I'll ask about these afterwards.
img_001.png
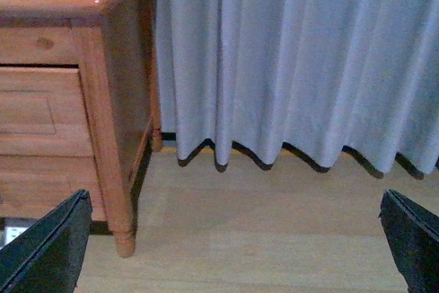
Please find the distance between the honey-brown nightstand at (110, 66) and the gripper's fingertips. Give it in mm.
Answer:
421 millimetres.
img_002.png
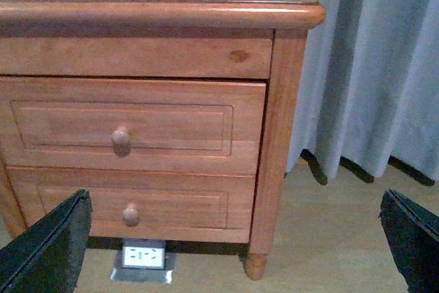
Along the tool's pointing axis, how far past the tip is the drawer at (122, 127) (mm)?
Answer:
348 millimetres.
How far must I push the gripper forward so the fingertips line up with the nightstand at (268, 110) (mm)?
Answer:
336 millimetres.
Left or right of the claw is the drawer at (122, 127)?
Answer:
Left.
